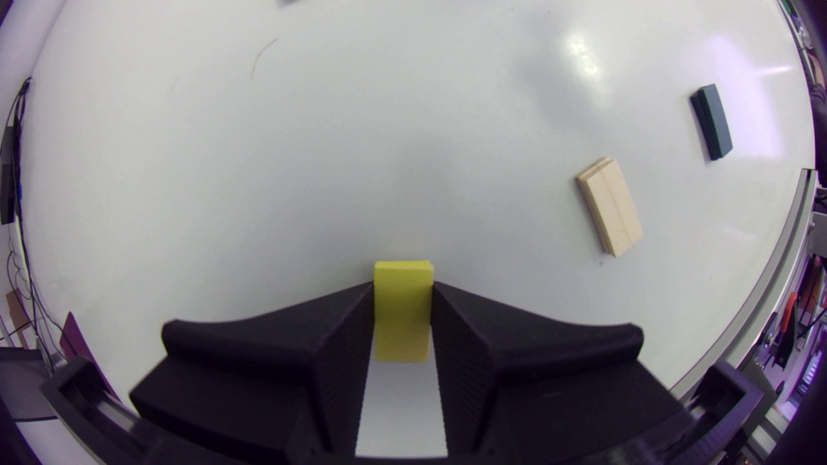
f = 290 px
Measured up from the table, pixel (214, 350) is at 77 mm.
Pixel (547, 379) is 74 mm above the table.
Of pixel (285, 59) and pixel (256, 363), pixel (285, 59) is lower.
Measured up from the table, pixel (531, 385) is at 75 mm.
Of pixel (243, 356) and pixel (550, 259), pixel (550, 259) is lower.
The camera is 115 mm above the table.
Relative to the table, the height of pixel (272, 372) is 77 mm.
